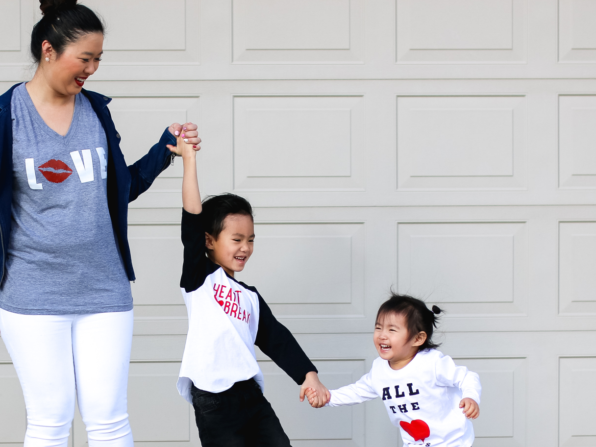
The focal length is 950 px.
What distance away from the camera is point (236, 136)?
3.75m

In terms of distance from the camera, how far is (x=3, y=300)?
2.71m

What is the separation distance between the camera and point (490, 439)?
3.92 m

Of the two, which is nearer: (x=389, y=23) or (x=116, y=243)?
(x=116, y=243)

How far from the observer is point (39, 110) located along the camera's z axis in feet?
8.91

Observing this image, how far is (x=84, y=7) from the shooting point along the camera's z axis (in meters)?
2.61

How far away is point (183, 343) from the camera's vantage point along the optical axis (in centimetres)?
372

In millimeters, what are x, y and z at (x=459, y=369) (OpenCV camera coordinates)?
(455, 419, 2774)

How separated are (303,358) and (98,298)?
680 millimetres

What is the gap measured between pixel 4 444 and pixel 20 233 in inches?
52.2

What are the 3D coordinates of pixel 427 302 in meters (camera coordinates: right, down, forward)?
(0.51, 0.32, 3.85)

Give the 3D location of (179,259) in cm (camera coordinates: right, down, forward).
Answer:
(-46, 14, 371)

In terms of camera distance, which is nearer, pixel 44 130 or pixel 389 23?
pixel 44 130

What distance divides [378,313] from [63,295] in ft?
3.03

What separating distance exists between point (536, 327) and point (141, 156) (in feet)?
5.60

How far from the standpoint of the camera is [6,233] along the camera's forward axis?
2687 millimetres

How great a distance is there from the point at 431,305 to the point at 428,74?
904 millimetres

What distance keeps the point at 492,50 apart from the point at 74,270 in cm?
201

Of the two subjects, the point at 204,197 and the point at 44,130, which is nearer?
the point at 44,130

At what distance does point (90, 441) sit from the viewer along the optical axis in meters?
2.80

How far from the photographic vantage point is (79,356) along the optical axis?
2.76 m
